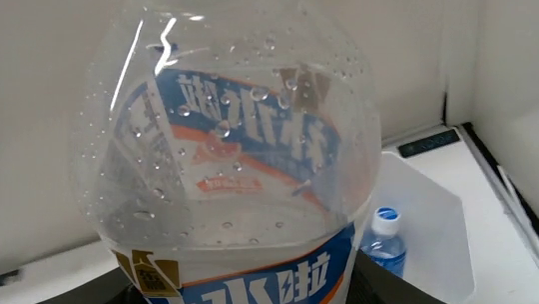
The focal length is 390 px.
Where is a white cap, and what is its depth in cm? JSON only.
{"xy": [385, 224], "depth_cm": 48.8}
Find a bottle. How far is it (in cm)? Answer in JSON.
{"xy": [382, 244], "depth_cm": 49.9}
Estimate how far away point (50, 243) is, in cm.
87.2
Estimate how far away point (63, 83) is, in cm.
56.2
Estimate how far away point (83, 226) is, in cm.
84.4
